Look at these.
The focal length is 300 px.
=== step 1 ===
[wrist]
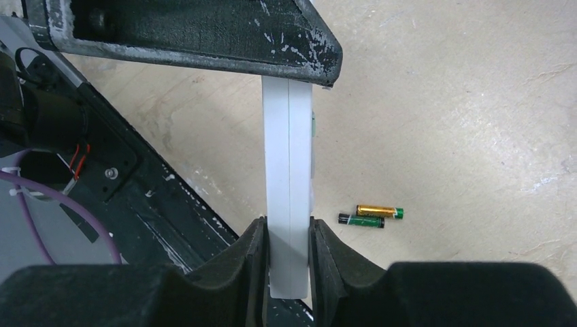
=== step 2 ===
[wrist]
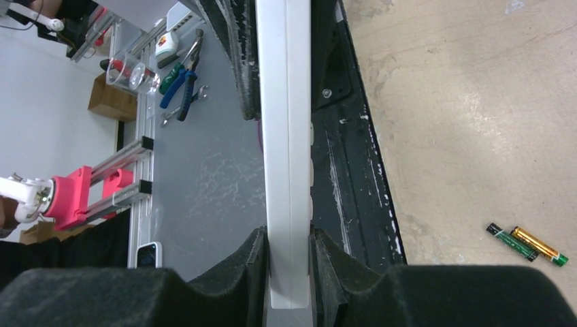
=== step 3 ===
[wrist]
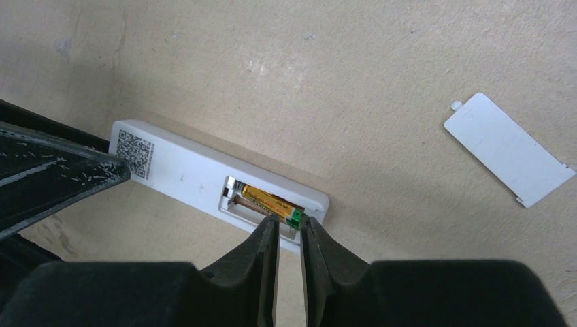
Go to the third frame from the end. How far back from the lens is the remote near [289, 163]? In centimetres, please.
11.7 cm
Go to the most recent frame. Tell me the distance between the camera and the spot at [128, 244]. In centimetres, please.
23.7 cm
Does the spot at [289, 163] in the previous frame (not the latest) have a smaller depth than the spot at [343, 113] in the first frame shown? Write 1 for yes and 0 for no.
1
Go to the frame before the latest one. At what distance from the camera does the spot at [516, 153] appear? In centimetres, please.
29.0 cm
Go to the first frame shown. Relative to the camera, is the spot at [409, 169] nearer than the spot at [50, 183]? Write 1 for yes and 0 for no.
1
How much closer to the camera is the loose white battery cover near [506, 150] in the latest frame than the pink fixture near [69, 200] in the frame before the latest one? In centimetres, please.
62.9 cm
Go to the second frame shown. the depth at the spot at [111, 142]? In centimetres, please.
222.1 cm
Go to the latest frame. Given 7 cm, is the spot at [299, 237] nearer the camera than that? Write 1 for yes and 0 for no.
0
